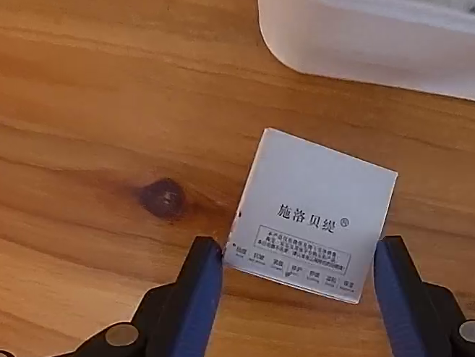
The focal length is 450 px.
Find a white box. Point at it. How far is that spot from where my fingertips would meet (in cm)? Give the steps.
Where the fingertips would meet: at (294, 250), depth: about 13.1 cm
White box: at (316, 213), depth: about 12.6 cm
Forward = object depth - fingertip depth = 12.6 - 13.1 = -0.5 cm
Right of the fingertips: about 0.6 cm
Down from the fingertips: about -1.2 cm
Straight-line distance = sqrt(forward^2 + right^2 + down^2) = sqrt((-0.5)^2 + 0.6^2 + (-1.2)^2) = 1.4 cm
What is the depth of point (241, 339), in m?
0.155
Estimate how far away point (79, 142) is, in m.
0.156
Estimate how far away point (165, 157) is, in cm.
16.0
